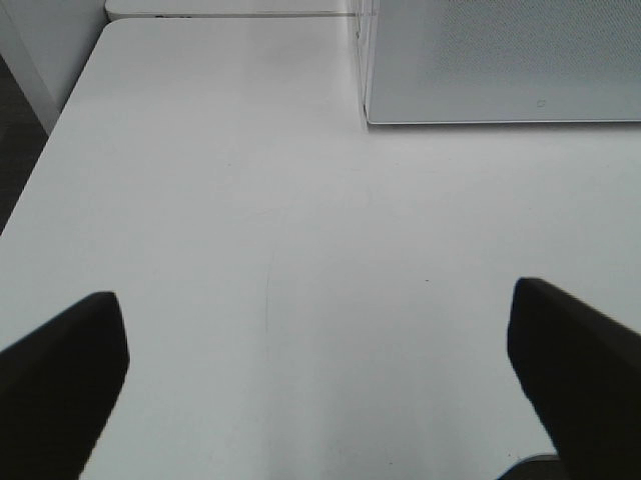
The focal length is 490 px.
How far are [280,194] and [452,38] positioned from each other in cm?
21.0

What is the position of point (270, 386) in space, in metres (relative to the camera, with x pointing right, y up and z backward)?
(-0.034, -0.120, -0.354)

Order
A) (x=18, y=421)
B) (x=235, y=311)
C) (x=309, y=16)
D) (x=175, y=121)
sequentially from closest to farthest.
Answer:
1. (x=18, y=421)
2. (x=235, y=311)
3. (x=175, y=121)
4. (x=309, y=16)

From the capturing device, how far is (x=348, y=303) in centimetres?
39.7

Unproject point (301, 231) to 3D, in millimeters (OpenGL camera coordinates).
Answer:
(-15, -12, -445)

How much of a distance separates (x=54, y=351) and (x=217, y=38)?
0.629m

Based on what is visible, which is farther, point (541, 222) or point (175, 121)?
point (175, 121)

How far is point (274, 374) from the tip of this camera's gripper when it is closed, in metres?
0.254

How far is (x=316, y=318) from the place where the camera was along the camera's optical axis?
0.389 m

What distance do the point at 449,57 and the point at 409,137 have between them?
3.69 inches

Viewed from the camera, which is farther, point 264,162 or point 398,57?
point 264,162

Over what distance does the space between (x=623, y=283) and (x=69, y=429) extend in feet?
1.408

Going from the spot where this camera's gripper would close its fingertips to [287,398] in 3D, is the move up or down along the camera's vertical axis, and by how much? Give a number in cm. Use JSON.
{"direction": "down", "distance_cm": 9.5}

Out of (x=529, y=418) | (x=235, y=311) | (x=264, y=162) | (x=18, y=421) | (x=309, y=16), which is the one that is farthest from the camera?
(x=309, y=16)

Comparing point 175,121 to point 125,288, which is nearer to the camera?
point 125,288

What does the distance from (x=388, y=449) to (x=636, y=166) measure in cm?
37.4

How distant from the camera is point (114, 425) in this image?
33.8cm

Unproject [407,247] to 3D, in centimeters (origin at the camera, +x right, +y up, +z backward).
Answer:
(7.7, -2.6, -43.3)

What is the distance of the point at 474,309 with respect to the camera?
0.393m

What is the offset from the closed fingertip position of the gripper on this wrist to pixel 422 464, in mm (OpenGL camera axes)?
(67, -127, -201)

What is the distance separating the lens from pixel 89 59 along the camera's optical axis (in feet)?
2.058

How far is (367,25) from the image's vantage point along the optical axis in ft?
1.567

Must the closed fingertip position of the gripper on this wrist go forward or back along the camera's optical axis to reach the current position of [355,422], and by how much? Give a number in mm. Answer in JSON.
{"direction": "forward", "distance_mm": 217}

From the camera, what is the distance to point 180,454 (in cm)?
32.5

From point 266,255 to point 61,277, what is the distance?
6.72 inches

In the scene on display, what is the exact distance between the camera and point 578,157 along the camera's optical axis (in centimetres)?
50.1

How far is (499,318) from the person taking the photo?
38.8 centimetres
